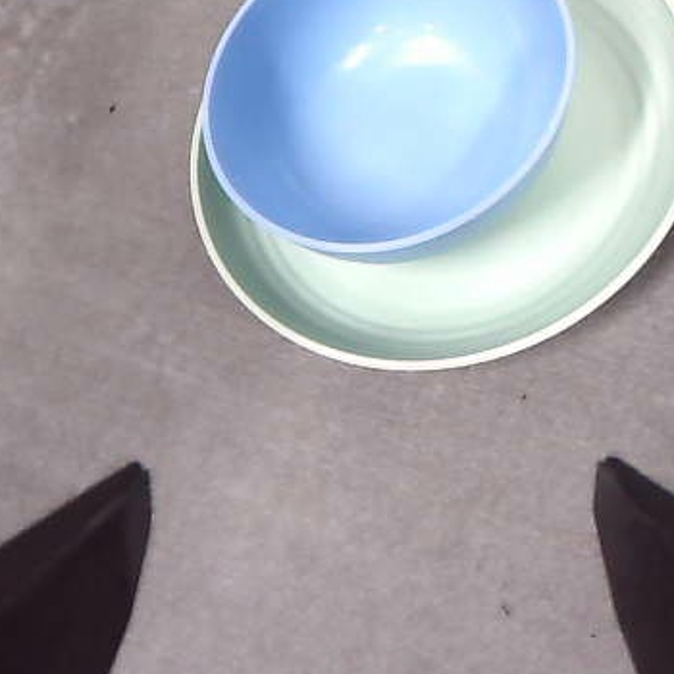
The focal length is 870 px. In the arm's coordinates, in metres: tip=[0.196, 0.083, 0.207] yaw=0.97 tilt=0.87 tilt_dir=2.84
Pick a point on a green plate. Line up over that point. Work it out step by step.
Green plate: at (482, 301)
Where the gripper would land: (557, 607)
Error right in the picture ≈ -0.016 m
Error up in the picture ≈ 0.105 m
Picture right, in the arm's axes = (cos(yaw), sin(yaw)) = (cos(0.97), sin(0.97)) = (0.565, 0.825)
Picture up, in the arm's axes = (-sin(yaw), cos(yaw)) = (-0.825, 0.565)
Move = error right · picture right + error up · picture up = -0.016 · (0.565, 0.825) + 0.105 · (-0.825, 0.565) = (-0.096, 0.046) m
Goal = tip + move = (0.196, 0.083) + (-0.096, 0.046) = (0.100, 0.129) m
Length of the move = √((-0.096)² + 0.046²) = 0.106 m
Lined up before the move (within 0.02 m)? 0.106 ≥ 0.02, so no
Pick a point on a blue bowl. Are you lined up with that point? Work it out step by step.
Blue bowl: at (388, 81)
Where the gripper would land: (557, 607)
Error right in the picture ≈ -0.051 m
Error up in the picture ≈ 0.211 m
Picture right, in the arm's axes = (cos(yaw), sin(yaw)) = (cos(0.97), sin(0.97)) = (0.565, 0.825)
Picture up, in the arm's axes = (-sin(yaw), cos(yaw)) = (-0.825, 0.565)
Move = error right · picture right + error up · picture up = -0.051 · (0.565, 0.825) + 0.211 · (-0.825, 0.565) = (-0.203, 0.077) m
Goal = tip + move = (0.196, 0.083) + (-0.203, 0.077) = (-0.007, 0.160) m
Length of the move = √((-0.203)² + 0.077²) = 0.217 m
Lined up (within 0.02 m)? 0.217 ≥ 0.02, so no
